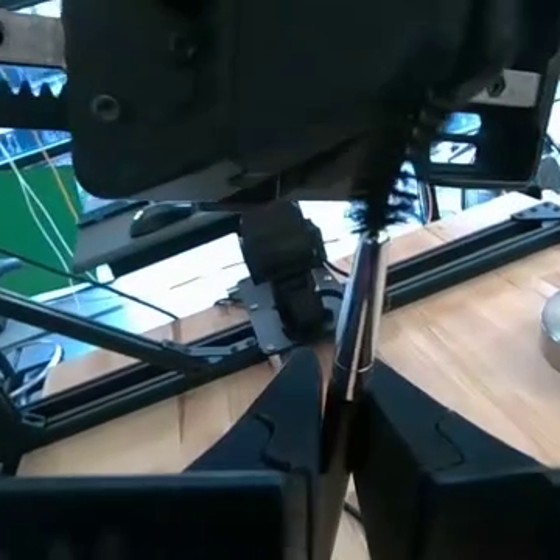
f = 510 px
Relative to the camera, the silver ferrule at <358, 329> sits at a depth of 87 mm.
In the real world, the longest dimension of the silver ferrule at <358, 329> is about 29 mm.
